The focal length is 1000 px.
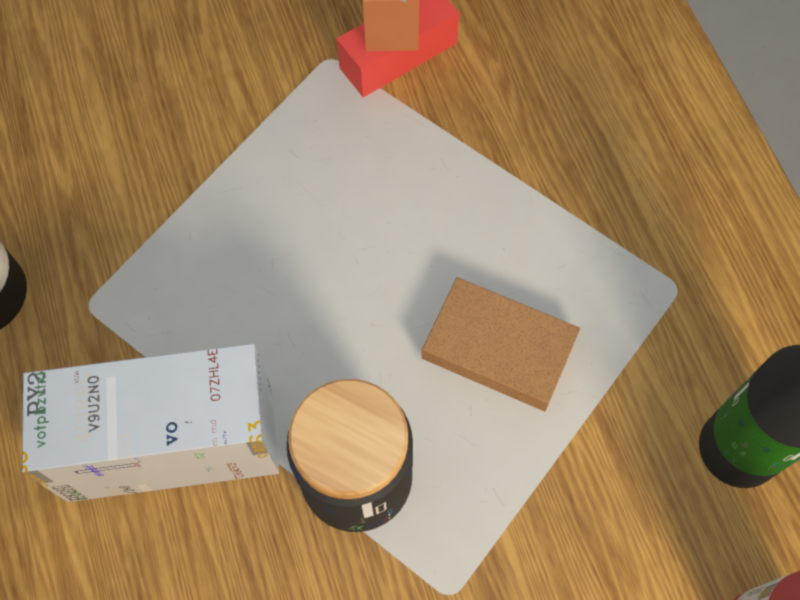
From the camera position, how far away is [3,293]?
755 millimetres

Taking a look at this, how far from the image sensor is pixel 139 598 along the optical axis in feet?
2.300

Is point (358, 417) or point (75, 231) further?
point (75, 231)

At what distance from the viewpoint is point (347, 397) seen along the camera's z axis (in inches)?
24.93

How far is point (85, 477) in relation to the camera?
671 millimetres

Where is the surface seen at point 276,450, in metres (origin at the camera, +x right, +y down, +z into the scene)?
(-0.090, 0.110, 0.734)

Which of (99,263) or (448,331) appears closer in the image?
(448,331)

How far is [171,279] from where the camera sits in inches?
31.28

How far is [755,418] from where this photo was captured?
62.6 cm

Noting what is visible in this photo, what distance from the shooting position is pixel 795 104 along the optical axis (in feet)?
6.243

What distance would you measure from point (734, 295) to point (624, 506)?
193mm

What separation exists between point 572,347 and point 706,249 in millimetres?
150

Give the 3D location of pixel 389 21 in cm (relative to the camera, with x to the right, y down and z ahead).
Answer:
(-0.8, -22.0, 79.2)

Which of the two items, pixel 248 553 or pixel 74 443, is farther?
pixel 248 553

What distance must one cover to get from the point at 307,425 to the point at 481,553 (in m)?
0.174

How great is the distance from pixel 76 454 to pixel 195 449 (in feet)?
0.249

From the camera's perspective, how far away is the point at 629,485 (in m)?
0.729
